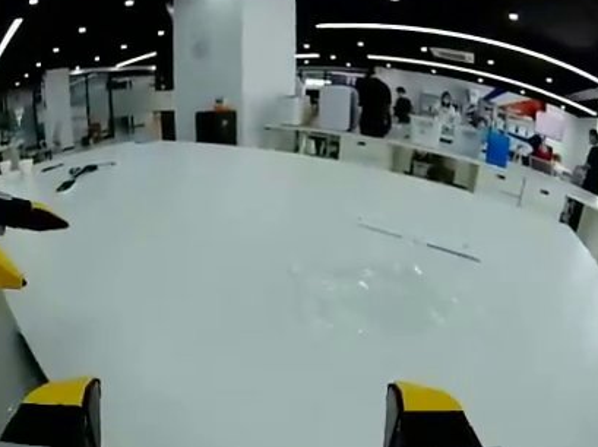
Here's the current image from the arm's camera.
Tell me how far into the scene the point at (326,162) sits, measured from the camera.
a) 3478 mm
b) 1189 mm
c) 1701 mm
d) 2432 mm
b
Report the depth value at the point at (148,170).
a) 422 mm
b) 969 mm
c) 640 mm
b
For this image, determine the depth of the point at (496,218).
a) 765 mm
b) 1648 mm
a
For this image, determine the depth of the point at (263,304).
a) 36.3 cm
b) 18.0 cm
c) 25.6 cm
a
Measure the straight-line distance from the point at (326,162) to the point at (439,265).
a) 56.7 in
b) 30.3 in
b
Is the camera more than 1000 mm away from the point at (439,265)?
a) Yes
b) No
b
